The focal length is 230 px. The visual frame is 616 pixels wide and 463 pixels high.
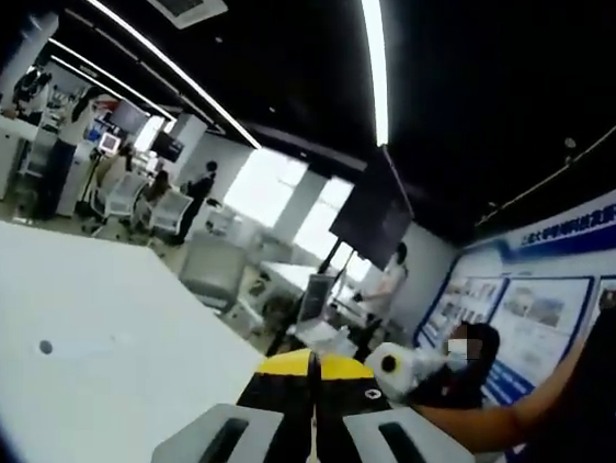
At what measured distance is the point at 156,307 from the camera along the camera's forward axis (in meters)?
0.634

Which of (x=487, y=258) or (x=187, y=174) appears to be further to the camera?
(x=187, y=174)

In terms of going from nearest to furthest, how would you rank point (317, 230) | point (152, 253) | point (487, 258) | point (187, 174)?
point (152, 253) < point (487, 258) < point (317, 230) < point (187, 174)

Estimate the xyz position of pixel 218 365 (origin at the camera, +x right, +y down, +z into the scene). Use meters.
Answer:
(-0.268, 0.393, 0.565)

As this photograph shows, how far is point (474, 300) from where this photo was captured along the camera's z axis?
2.076m

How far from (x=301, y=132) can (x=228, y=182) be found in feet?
7.476

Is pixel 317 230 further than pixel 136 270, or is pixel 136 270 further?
pixel 317 230

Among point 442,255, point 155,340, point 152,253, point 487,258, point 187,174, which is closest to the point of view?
point 155,340

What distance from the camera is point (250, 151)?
17.125 feet

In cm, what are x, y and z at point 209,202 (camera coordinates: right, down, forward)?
(-178.4, -53.4, 393.8)

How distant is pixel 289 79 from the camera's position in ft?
8.290

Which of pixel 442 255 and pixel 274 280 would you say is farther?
pixel 442 255

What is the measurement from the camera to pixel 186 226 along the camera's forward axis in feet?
9.952

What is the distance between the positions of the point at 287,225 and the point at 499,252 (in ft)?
12.354

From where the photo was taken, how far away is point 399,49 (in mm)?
1317

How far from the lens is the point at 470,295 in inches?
87.84

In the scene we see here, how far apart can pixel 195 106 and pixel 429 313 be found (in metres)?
6.337

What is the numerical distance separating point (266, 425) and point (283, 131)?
4.468 m

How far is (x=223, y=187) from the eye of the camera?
517.5 cm

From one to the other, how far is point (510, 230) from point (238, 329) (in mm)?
3092

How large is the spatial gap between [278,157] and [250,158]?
2.376 ft

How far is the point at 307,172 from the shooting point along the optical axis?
484.5 cm

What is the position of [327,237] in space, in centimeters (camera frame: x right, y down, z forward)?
(36.9, 11.7, 446.1)
